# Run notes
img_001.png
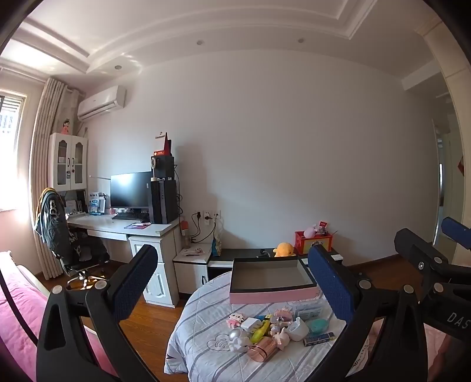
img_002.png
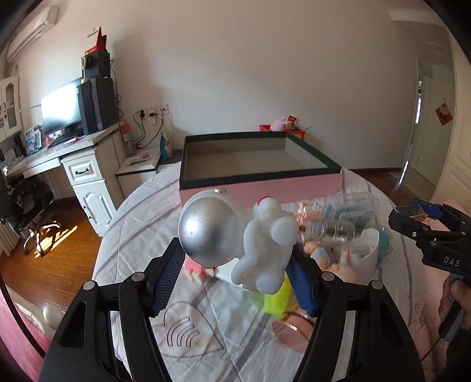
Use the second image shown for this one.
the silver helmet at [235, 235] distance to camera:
0.09 m.
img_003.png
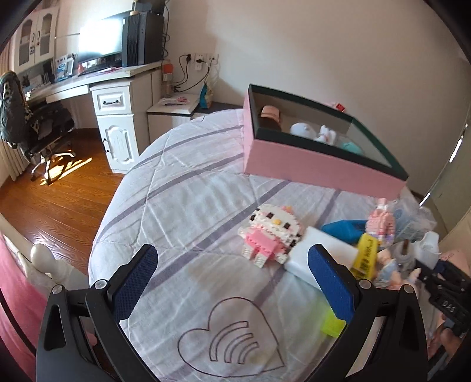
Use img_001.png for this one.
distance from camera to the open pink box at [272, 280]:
0.62 m.
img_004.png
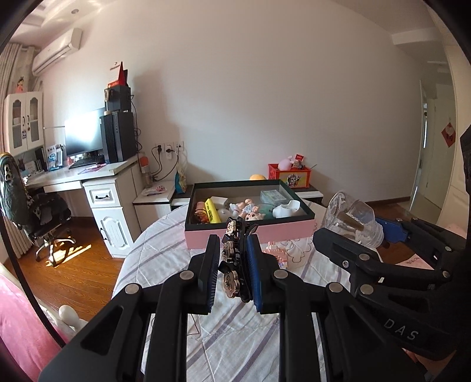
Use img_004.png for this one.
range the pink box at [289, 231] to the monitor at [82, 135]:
1.76 m.
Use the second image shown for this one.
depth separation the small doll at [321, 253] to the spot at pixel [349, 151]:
1.58 m.
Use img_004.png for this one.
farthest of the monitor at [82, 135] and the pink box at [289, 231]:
The monitor.
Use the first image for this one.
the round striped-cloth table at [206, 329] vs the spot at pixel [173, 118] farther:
The spot at pixel [173, 118].
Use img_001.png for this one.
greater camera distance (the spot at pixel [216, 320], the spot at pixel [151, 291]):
The spot at pixel [151, 291].
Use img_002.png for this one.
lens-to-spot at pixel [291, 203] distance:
0.29 m.
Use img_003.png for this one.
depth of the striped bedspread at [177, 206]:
0.16 m.
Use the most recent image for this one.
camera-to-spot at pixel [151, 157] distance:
1.45 m.
